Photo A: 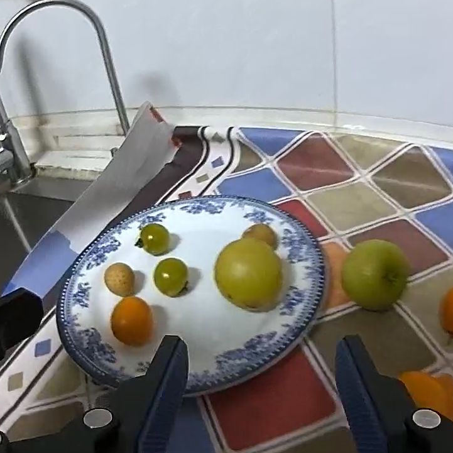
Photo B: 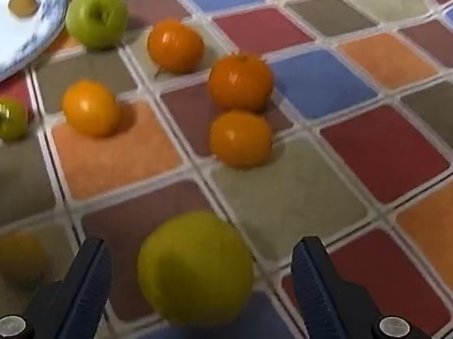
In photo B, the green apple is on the left.
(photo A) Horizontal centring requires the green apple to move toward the left.
